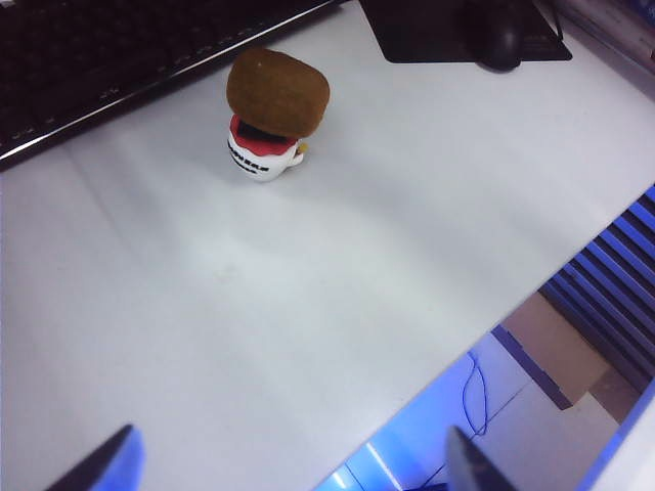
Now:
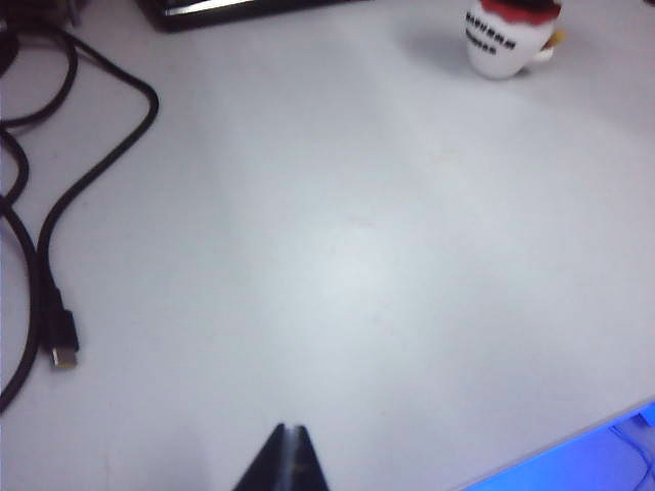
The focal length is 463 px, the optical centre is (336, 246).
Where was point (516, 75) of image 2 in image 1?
[280, 175]
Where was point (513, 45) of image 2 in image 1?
[267, 169]
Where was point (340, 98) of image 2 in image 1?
[134, 236]
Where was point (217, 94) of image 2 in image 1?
[20, 259]
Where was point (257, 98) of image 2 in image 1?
[58, 255]
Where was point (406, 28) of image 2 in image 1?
[185, 136]
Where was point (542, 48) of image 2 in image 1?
[294, 157]
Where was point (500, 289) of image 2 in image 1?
[271, 389]
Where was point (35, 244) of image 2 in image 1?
out of view
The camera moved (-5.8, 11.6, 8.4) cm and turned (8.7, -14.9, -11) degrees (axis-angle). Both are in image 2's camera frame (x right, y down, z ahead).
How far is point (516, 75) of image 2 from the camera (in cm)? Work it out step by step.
In image 1: (280, 175)
Lens distortion: small
With the camera's turn undone = (280, 175) rotated by (-8.7, 14.9, 11) degrees = (408, 248)
Parallax in y = 248 − 75 = 173 px
Pixels from centre = 248 − 246 = 2 px
Depth = (focal length × move down − pixels from centre × move ahead) / parallax = (463 × 11.6 − 2 × 8.4) / 173 = (5370.8 − 16.8) / 173 = 5354 / 173 = 30.9 cm
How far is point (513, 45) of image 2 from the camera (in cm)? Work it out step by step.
In image 1: (267, 169)
Lens distortion: small
With the camera's turn undone = (267, 169) rotated by (-8.7, 14.9, 11) degrees = (397, 240)
Parallax in y = 240 − 45 = 195 px
Pixels from centre = 240 − 246 = -6 px
Depth = (focal length × move down − pixels from centre × move ahead) / parallax = (463 × 11.6 − (-6) × 8.4) / 195 = (5370.8 − (-50.4)) / 195 = 5421.2 / 195 = 27.8 cm
